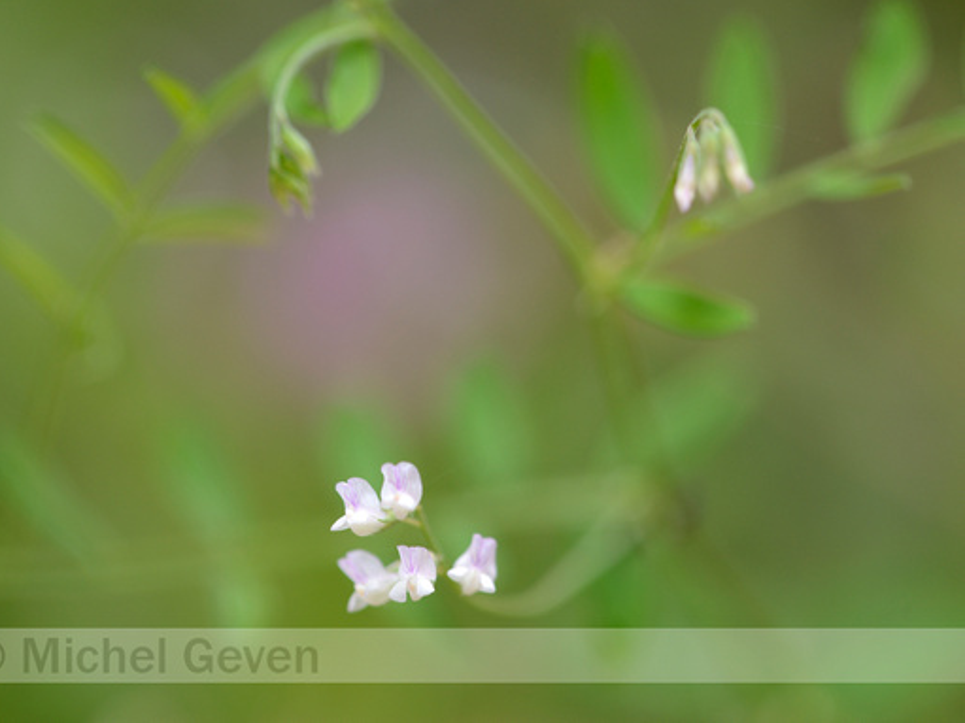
Q: Width of the flower cluster at (x=410, y=557) please. No need to be exact.
A: 12 mm
Q: I'm curious how long the green foliage at (x=618, y=131) is. No need to be exact.
A: 17 mm
Q: What's the 3D distance the pea-like flower at (x=711, y=161) to the flower cluster at (x=410, y=557)? No need to be exact.
A: 34 mm
Q: How far does the camera sit from the green stem at (x=121, y=248)? No need to be exact.
A: 139 mm
